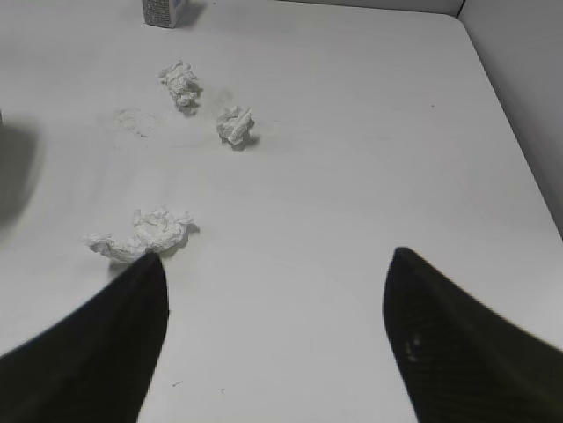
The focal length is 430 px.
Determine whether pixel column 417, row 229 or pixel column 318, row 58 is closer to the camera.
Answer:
Pixel column 417, row 229.
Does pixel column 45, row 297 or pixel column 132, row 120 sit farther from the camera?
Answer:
Pixel column 132, row 120.
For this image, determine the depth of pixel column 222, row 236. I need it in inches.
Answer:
14.5 inches.
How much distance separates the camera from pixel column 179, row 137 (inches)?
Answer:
17.3 inches.
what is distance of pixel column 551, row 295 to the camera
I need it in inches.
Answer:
14.1 inches.
